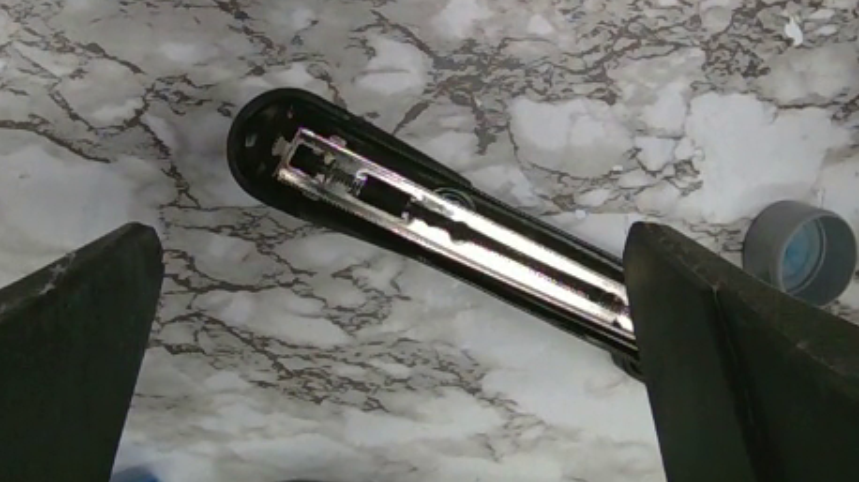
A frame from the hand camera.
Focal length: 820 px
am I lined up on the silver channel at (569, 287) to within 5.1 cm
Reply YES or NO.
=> NO.
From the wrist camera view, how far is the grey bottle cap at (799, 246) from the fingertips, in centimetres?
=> 16.3
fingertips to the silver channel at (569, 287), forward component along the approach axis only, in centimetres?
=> 2.8
